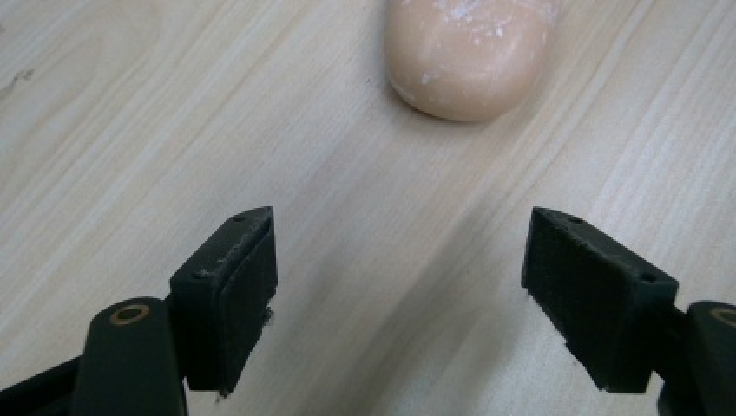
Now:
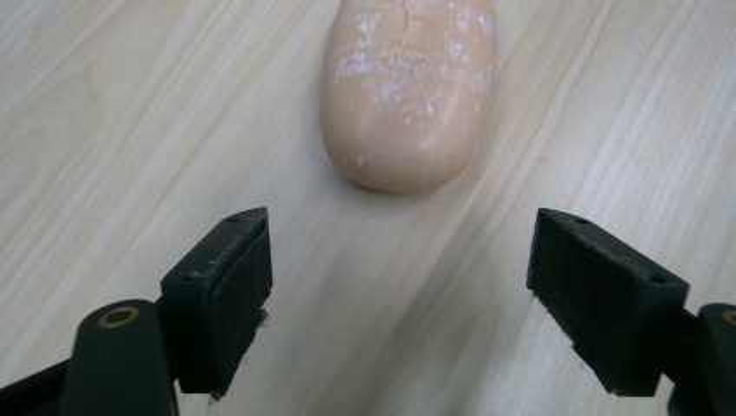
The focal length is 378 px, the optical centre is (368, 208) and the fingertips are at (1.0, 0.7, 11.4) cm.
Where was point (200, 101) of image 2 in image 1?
[260, 22]
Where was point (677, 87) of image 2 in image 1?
out of view
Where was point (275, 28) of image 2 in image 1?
out of view
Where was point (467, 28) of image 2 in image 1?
out of view
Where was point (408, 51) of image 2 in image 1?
out of view
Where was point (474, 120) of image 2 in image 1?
[540, 48]
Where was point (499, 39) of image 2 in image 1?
out of view
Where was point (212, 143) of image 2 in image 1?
[270, 63]
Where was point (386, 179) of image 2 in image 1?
[449, 99]
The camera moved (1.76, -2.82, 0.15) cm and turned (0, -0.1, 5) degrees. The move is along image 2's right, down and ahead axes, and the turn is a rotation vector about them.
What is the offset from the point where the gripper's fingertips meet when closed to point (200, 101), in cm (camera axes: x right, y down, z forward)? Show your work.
In image 1: (260, 22)
Lens distortion: small
With the camera's turn undone = (260, 22) rotated by (0, 0.1, -5) degrees = (245, 32)
Parallax in y = 32 - 101 = -69 px
Pixels from centre = 32 - 208 = -176 px
Depth = (focal length * move down - pixels from centre * move ahead) / parallax = (378 * (-2.82) - (-176) * 0.15) / (-69) = (-1065.96 - (-26.4)) / (-69) = -1039.56 / (-69) = 15.1 cm
Right of the camera = (x - centre x) * depth / focal length = (200 - 368) * 15.1 / 378 = -6.7 cm
Down from the camera = (y - centre y) * depth / focal length = (101 - 208) * 15.1 / 378 = -4.3 cm
From the fingertips = (right, down, depth) - fingertips = (-6.7, -4.3, 15.1) - (1.0, 0.7, 11.4) = (-7.7, -5.0, 3.7) cm
Would the fingertips close on that exact spot? no
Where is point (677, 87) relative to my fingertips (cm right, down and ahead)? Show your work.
In image 1: out of view, so can't triangulate
Estimated depth ≈ 14.1 cm
Right of the camera ≈ 11.7 cm
Down from the camera ≈ -4.6 cm
From the fingertips = (right, down, depth) - fingertips = (11.7, -4.6, 14.1) - (1.0, 0.7, 11.4) = (10.7, -5.3, 2.7) cm
Would the fingertips close on that exact spot? no
